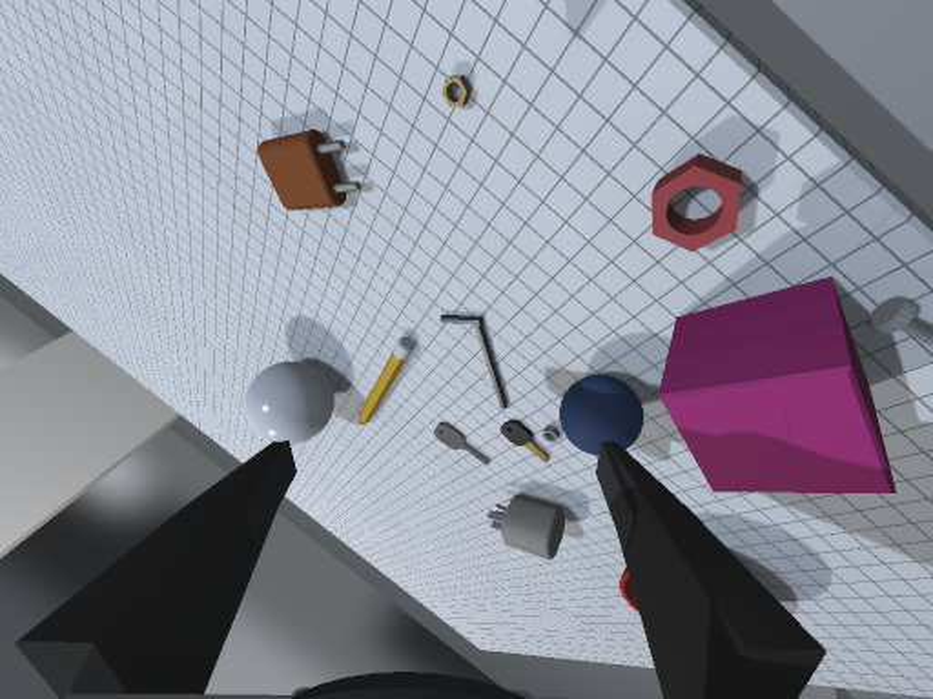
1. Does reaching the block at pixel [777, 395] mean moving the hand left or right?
right
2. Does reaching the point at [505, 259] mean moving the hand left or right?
right
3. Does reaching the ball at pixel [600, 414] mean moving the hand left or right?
right
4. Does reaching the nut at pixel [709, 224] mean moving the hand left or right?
right
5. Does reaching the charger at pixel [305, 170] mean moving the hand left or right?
left
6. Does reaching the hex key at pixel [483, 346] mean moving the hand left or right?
right
